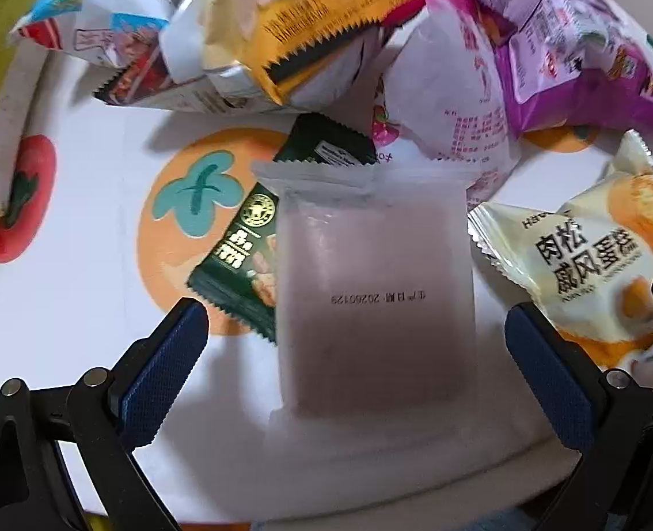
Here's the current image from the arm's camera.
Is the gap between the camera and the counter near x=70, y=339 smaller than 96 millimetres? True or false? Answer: False.
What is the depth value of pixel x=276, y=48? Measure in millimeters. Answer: 86
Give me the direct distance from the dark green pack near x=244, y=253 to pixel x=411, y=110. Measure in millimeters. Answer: 85
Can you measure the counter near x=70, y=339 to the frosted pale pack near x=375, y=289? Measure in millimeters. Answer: 152
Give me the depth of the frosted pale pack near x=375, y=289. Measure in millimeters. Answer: 112
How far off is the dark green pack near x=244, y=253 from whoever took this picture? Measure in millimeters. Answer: 142
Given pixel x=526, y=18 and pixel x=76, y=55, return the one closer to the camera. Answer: pixel x=526, y=18
